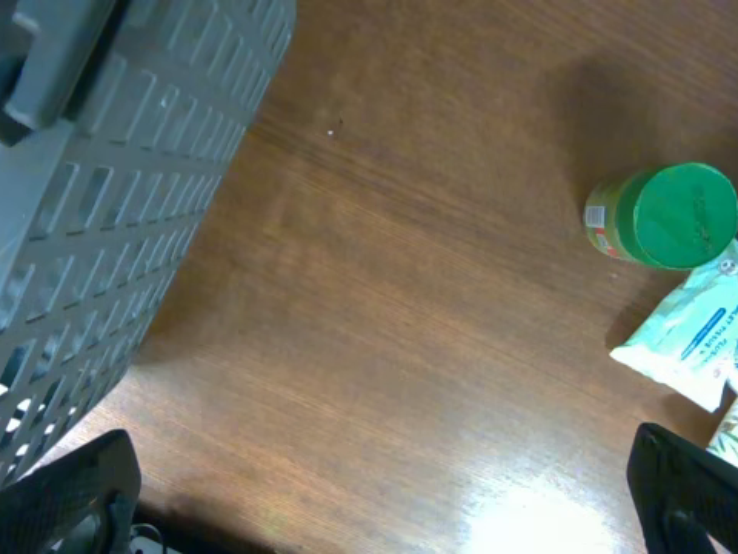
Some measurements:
For the fingertips to be even with the teal packet located at column 735, row 294, the arm must advance 236 millimetres.
Lining my fingers up with the grey slotted basket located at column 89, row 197 takes a sideways move of 105 millimetres left.
The side-to-side move that centers the gripper on the teal packet located at column 735, row 294 is 243 millimetres right.
